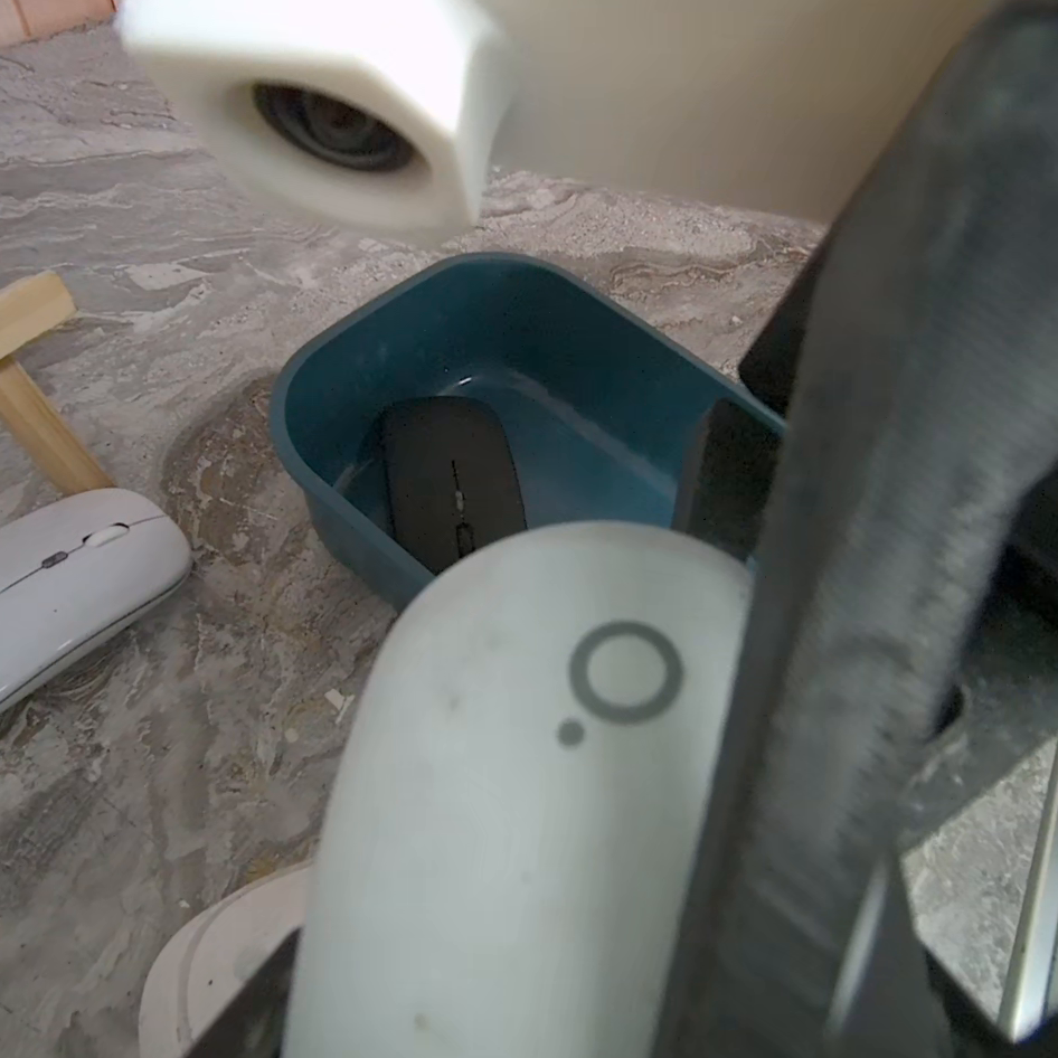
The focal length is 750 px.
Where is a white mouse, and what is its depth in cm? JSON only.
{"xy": [47, 585], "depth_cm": 26.0}
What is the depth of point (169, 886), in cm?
24.2
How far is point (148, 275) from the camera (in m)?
0.381
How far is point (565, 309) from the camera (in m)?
0.354
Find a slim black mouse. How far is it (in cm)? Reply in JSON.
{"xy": [443, 436], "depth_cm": 33.8}
